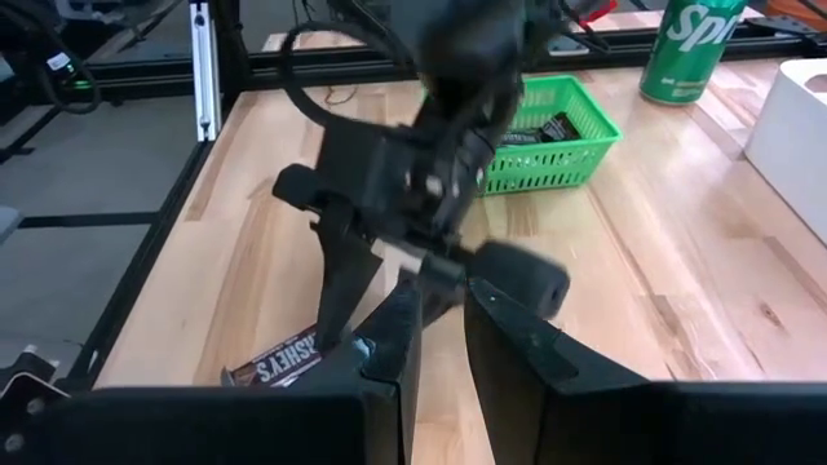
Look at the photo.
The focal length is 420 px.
Laterally, the green basket seen at (558, 163) lies away from the gripper tips by 11.2 cm to the right.
Measured along the approach axis, the fingertips are short of the green basket seen at (558, 163) by 25.0 cm.
